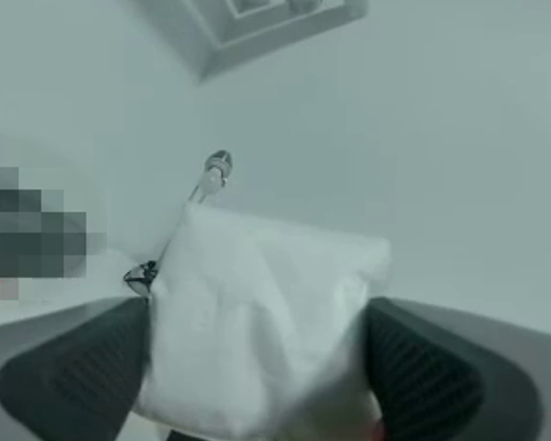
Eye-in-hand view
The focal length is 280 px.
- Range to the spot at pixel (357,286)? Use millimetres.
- About 100 mm from the camera.
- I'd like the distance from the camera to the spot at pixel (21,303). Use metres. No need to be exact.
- 0.38 m.
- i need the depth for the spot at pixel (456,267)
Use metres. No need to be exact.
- 0.70 m.
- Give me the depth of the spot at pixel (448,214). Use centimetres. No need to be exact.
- About 72 cm.
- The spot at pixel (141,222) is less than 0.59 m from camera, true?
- No
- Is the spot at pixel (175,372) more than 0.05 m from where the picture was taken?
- Yes
